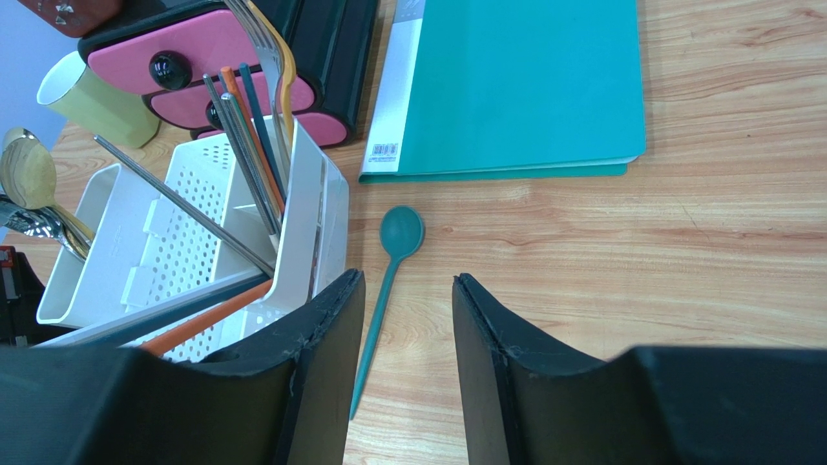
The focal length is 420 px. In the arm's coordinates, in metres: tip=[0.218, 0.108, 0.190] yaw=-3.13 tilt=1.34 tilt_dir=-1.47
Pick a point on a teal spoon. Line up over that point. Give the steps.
Teal spoon: at (403, 227)
Where the gripper would land: (497, 354)
Gap right in the picture ~ -0.068 m
Gap up in the picture ~ 0.110 m
Picture right, in the arm's axes = (cos(yaw), sin(yaw)) = (cos(-3.13), sin(-3.13)) = (-1.000, -0.012)
Picture up, in the arm's axes = (-sin(yaw), cos(yaw)) = (0.012, -1.000)
Move = gap right * picture right + gap up * picture up = -0.068 * (-1.000, -0.012) + 0.110 * (0.012, -1.000) = (0.069, -0.109) m
Target = tip + move = (0.218, 0.108) + (0.069, -0.109) = (0.287, -0.001) m
Distance to move = sqrt(0.069**2 + (-0.109)**2) = 0.129 m
Lined up already (within 0.02 m)? 0.129 >= 0.02, so no
